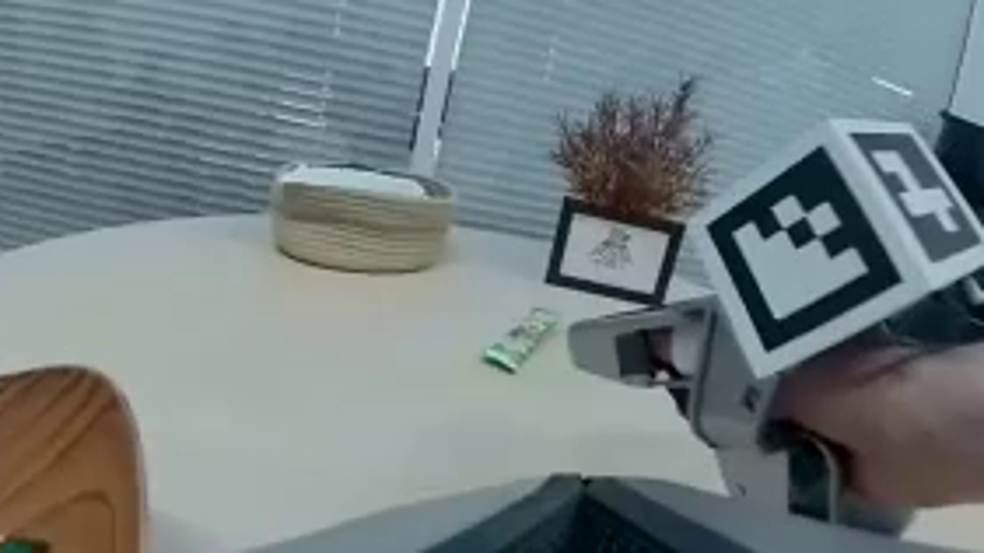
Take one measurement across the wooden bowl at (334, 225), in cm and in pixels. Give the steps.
Actual size ≈ 18.8 cm
Edges: (274, 220), (449, 220)
Apparent size = 449 − 274 = 175 px
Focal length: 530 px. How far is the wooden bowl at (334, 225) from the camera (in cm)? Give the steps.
Distance = focal length × actual size / apparent size = 530 × 18.8 / 175 = 56.9 cm
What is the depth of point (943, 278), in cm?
14.4
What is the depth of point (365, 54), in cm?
76.8
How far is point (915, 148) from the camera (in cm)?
18.2
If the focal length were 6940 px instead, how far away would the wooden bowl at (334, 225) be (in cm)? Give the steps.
Distance = focal length × actual size / apparent size = 6940 × 18.8 / 175 = 745.6 cm
